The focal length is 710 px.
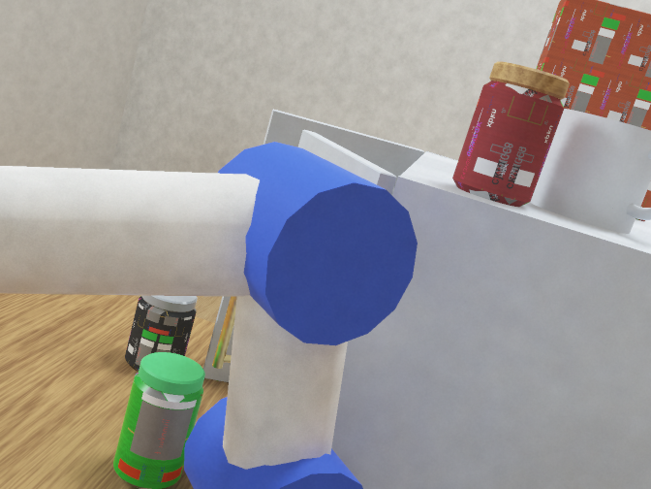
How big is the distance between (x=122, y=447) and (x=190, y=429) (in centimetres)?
6.9

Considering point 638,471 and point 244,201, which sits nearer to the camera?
point 244,201

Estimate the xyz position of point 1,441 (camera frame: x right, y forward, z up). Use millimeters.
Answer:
(-325, 703, -198)

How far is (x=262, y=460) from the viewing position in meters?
0.45

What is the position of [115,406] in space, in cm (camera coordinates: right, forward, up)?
(-24.8, 83.4, -19.1)

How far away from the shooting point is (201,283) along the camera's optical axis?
15.87 inches

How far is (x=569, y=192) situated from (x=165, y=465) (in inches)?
17.80

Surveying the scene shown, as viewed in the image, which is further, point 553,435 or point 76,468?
point 76,468

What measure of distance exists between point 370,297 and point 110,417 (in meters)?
0.51

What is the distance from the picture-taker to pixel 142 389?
2.221 feet

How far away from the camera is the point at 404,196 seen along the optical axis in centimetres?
53.4

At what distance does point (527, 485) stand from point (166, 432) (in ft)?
1.09

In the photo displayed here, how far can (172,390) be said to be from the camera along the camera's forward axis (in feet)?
2.21

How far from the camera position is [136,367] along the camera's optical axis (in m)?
0.93

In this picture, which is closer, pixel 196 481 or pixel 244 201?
pixel 244 201

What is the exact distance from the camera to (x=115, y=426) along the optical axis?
79.3 centimetres

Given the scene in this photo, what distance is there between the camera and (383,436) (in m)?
0.57
